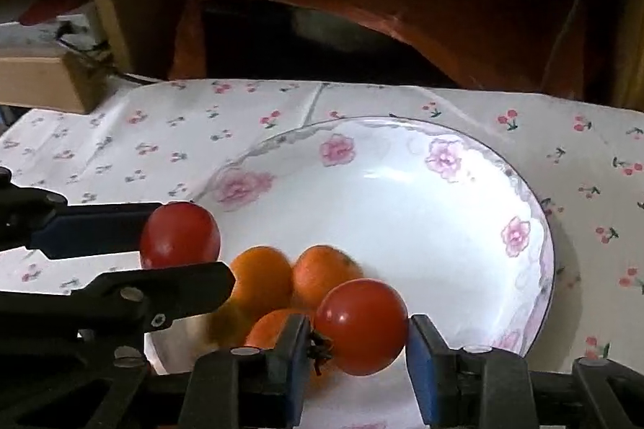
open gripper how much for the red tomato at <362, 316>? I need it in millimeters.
Roughly 22 mm
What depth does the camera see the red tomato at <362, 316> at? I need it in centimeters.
Roughly 13.6 cm
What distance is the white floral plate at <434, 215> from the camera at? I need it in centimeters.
Roughly 26.7 cm
